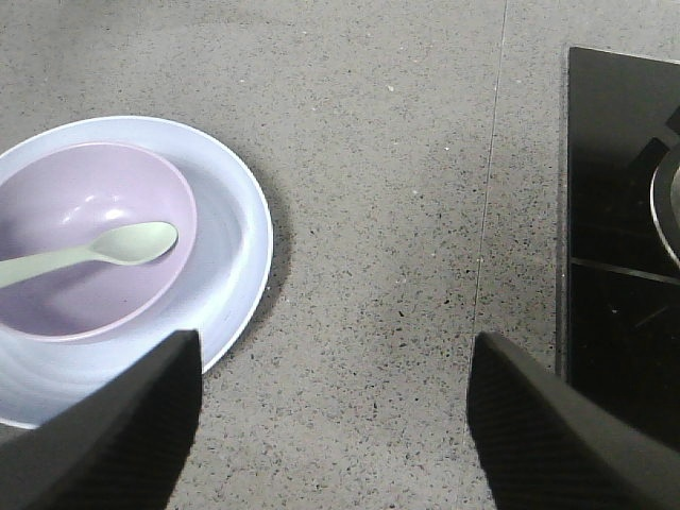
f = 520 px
The gripper needs to line up with the plate @ (214, 298); what side-to-side move does that take? Report lengths in cm. Roughly is fine. -> Left: 8 centimeters
The gripper needs to line up with the bowl @ (83, 190); what side-to-side move does that take? Report lengths in cm. Roughly is fine. -> Left: 17 centimeters
From the tips of the fingers, how far forward along the approach axis is the bowl @ (83, 190)? Report lengths in cm. Roughly is fine. -> ~25 centimeters
Tell me the along-axis distance from the gripper's tips to the plate @ (214, 298). Report lengths in cm. Roughly is fine. -> ~20 centimeters
